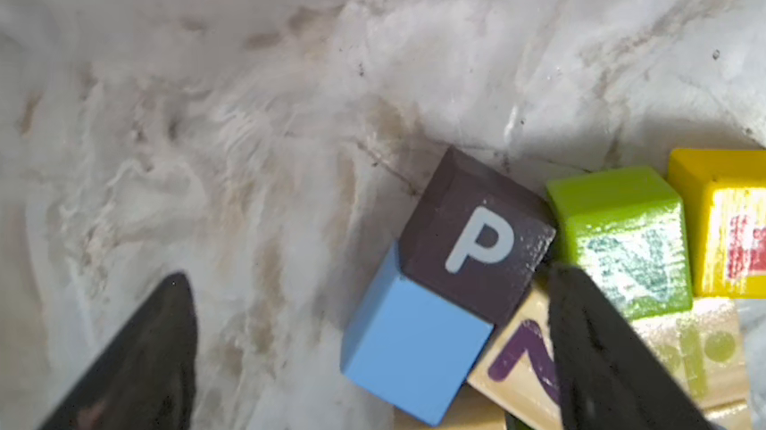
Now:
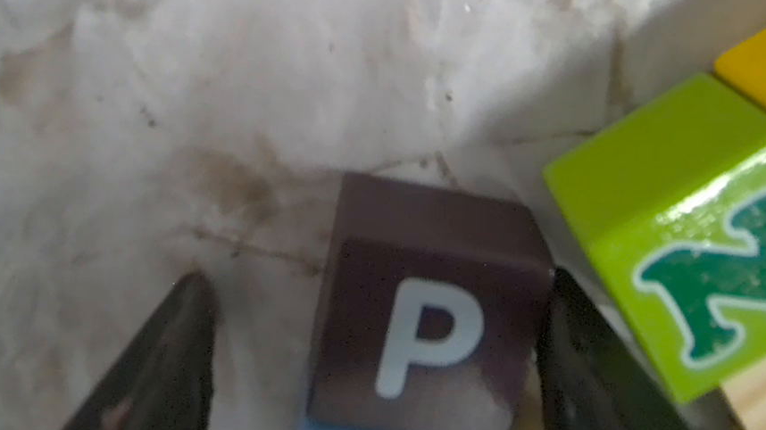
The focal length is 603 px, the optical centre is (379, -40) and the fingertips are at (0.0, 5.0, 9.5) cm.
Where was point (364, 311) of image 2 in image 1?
[450, 215]
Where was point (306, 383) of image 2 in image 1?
[392, 254]
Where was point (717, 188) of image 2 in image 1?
[641, 213]
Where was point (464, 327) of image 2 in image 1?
[502, 245]
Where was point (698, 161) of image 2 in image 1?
[635, 198]
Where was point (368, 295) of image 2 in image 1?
[456, 207]
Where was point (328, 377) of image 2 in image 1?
[418, 245]
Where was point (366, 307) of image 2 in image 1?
[452, 213]
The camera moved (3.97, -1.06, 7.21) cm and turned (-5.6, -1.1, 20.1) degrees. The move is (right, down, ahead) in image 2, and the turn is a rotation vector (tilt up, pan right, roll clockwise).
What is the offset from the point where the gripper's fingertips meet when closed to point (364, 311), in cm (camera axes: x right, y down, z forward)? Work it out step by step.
Same point in image 1: (450, 215)
Lens distortion: small
With the camera's turn undone = (450, 215) rotated by (5.6, 1.1, -20.1) degrees = (530, 110)
Disparity in y = 110 - 311 = -201 px
Pixels from centre = 110 - (-40) = 150 px
Depth = (focal length · move down - pixels from centre · move ahead) / disparity = (603 · (-1.06) - 150 · 7.21) / (-201) = (-639.18 - 1081.5) / (-201) = -1720.68 / (-201) = 8.6 cm
Right of the camera ≈ -0.2 cm
Down from the camera ≈ 4.7 cm
From the fingertips = (right, down, depth) - fingertips = (-0.2, 4.7, 8.6) - (0.0, 5.0, 9.5) = (-0.2, -0.3, -0.9) cm
Between the fingers? yes
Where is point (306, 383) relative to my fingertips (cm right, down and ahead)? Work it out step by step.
Same point in image 1: (392, 254)
Lens distortion: small
With the camera's turn undone = (392, 254) rotated by (5.6, 1.1, -20.1) degrees = (489, 163)
Disparity in y = 163 - 383 = -220 px
Pixels from centre = 163 - (-40) = 203 px
Depth = (focal length · move down - pixels from centre · move ahead) / disparity = (603 · (-1.06) - 203 · 7.21) / (-220) = (-639.18 - 1463.63) / (-220) = -2102.81 / (-220) = 9.6 cm
Right of the camera ≈ -1.2 cm
Down from the camera ≈ 6.3 cm
From the fingertips = (right, down, depth) - fingertips = (-1.2, 6.3, 9.6) - (0.0, 5.0, 9.5) = (-1.2, 1.3, 0.1) cm
Between the fingers? maybe
